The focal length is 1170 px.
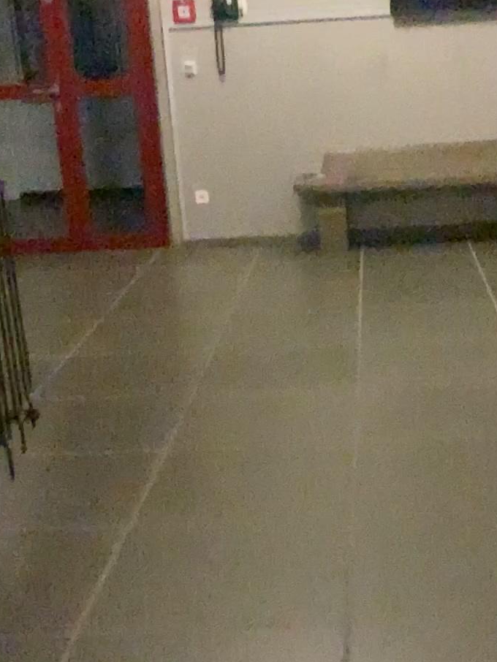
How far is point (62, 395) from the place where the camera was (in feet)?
15.7

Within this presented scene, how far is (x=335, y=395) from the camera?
4.55 meters

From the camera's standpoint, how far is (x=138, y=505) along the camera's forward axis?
366 cm

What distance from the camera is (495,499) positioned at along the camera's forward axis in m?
3.50

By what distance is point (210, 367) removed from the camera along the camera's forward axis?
4.99m

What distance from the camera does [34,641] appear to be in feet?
9.38

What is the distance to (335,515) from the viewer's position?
3.46 meters

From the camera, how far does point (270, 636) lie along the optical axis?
279 centimetres

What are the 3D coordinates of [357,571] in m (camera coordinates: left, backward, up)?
(-0.29, -3.10, -0.64)

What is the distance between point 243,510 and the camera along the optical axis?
355cm
